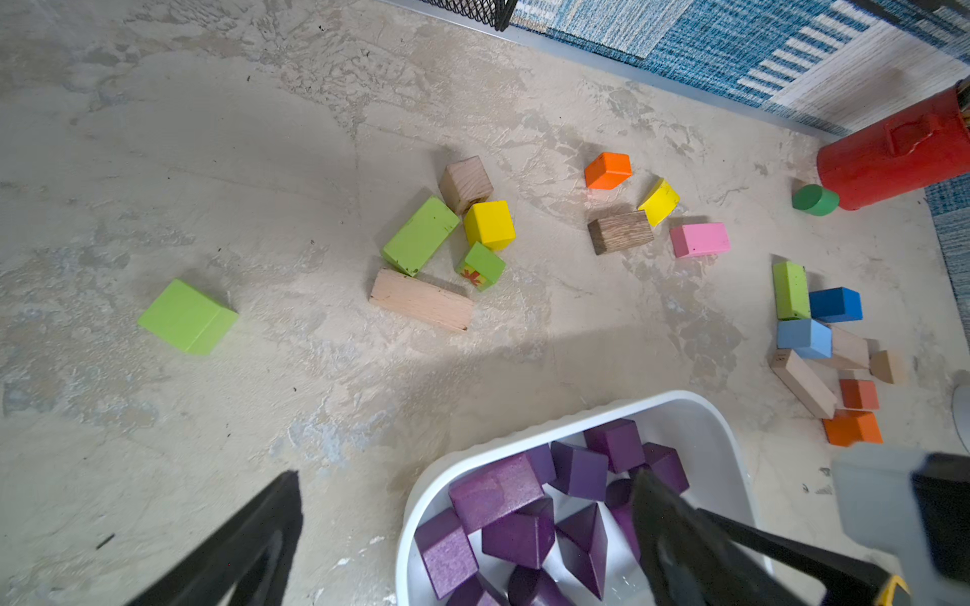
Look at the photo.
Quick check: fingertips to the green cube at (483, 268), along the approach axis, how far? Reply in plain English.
Approx. 6.7 inches.
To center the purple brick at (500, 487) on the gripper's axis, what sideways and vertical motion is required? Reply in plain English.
It needs 0.8 inches right and 4.9 inches down.
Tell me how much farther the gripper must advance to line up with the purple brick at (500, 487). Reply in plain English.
Estimated 3.4 inches.
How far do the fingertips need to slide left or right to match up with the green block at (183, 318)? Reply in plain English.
Something like 6.3 inches left.
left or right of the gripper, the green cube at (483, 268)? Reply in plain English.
That's right.
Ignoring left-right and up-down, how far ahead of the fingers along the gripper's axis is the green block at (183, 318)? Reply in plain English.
Estimated 4.0 inches.
